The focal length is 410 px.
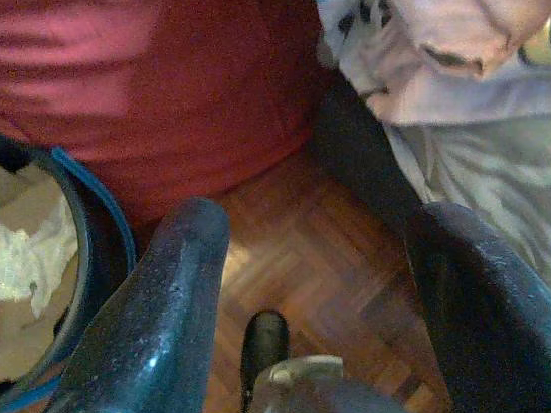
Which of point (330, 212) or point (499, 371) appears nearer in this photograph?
point (499, 371)

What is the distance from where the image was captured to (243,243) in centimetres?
66.9

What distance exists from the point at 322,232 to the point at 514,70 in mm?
468

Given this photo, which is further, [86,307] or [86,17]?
[86,307]

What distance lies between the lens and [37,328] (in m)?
0.465

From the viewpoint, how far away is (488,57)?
23.6 cm

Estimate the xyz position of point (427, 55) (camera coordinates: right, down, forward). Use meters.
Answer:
(0.100, -0.100, 0.260)

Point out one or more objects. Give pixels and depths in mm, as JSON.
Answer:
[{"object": "wood floor", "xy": [298, 259], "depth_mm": 664}, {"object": "dark bin", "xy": [34, 259], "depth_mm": 507}]

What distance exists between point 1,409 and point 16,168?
254 mm

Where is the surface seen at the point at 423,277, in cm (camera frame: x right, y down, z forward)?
(3.5, 1.7, 9.4)

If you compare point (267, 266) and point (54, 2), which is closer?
point (54, 2)

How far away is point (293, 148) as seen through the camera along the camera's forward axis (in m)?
0.656

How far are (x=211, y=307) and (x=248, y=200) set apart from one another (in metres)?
0.606

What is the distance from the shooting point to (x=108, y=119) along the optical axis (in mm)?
379

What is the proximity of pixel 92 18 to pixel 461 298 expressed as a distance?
29.9cm

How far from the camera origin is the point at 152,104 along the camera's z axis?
389mm

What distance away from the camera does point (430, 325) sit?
90mm

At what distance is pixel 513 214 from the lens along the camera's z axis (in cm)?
35.3
